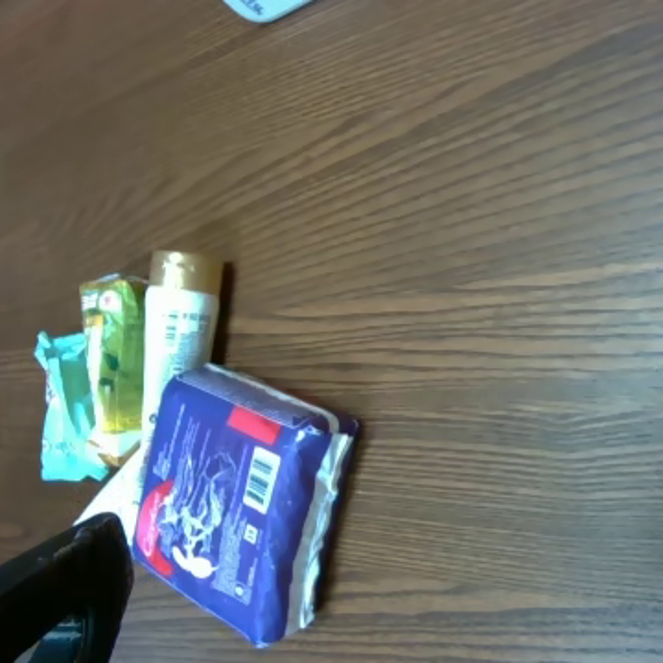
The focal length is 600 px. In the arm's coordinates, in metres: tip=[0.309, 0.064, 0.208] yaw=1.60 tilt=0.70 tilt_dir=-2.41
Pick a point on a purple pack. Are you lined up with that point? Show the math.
Purple pack: pixel (231, 496)
Where the gripper would land if lowered vertically: (631, 436)
Error right in the picture ≈ -0.205 m
Error up in the picture ≈ -0.038 m
Picture right, in the arm's axes = (cos(yaw), sin(yaw)) = (cos(1.60), sin(1.60)) = (-0.029, 1.000)
Picture up, in the arm's axes = (-sin(yaw), cos(yaw)) = (-1.000, -0.029)
Move = error right * picture right + error up * picture up = -0.205 * (-0.029, 1.000) + (-0.038) * (-1.000, -0.029) = (0.044, -0.204) m
Target = tip + move = (0.309, 0.064) + (0.044, -0.204) = (0.353, -0.140) m
Length of the move = sqrt(0.044^2 + (-0.204)^2) = 0.209 m
Lined up (within 0.02 m)? 0.209 >= 0.02, so no
